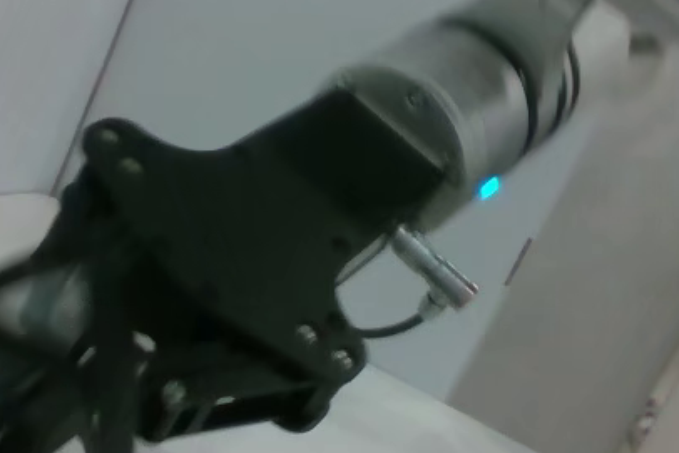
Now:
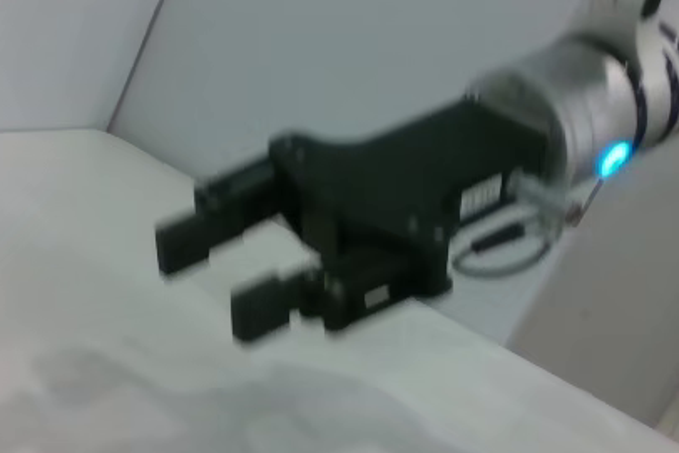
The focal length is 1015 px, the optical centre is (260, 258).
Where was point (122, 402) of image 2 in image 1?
out of view
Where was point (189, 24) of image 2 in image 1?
[131, 89]
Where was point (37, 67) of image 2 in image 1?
out of view
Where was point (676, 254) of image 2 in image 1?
[616, 307]
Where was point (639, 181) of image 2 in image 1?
[578, 236]
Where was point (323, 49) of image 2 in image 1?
[262, 114]
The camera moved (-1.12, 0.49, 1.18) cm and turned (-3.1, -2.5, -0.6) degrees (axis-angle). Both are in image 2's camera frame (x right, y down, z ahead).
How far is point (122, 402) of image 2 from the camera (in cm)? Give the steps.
Match in image 1: out of view, so can't triangulate
Estimated depth ≈ 45.5 cm
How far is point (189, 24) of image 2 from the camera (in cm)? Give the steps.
Match in image 1: (131, 89)
Lens distortion: small
Corrected for the turn = (131, 89) rotated by (3.1, 2.5, 0.6) degrees = (177, 32)
Disparity in x = 177 − 189 = -12 px
Pixels from centre = 177 − 260 = -83 px
Depth = (focal length × move right − pixels from centre × move ahead) ÷ disparity = (1015 × (-1.12) − (-83) × 1.18) ÷ (-12) = (-1136.8 − (-97.94)) ÷ (-12) = -1038.86 ÷ (-12) = 86.6 cm
